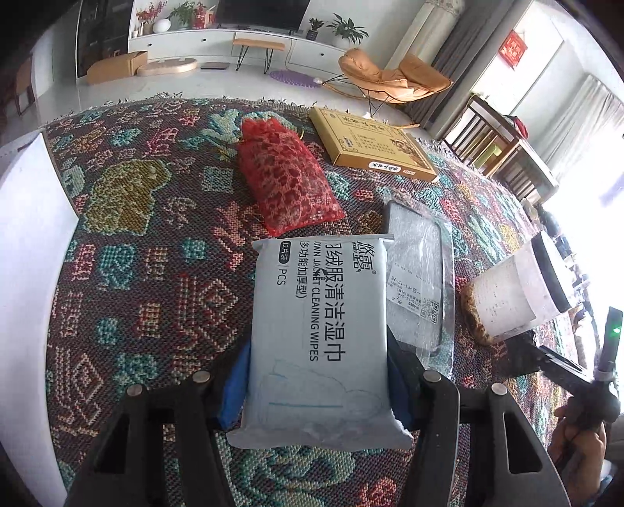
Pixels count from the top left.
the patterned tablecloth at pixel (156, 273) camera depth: 5.9 inches
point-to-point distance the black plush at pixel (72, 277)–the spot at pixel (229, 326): No black plush in view
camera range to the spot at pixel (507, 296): 7.0 inches
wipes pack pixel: (318, 335)
